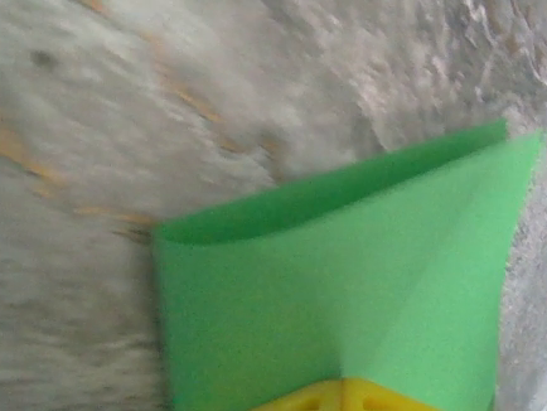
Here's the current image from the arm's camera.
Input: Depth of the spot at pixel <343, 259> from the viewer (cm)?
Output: 8.3
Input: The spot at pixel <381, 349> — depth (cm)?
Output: 9.6
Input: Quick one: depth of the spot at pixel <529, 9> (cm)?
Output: 11.6
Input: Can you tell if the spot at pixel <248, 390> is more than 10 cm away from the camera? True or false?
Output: false
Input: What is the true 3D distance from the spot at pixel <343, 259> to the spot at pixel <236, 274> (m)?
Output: 0.021
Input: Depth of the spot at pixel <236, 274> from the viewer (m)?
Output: 0.071
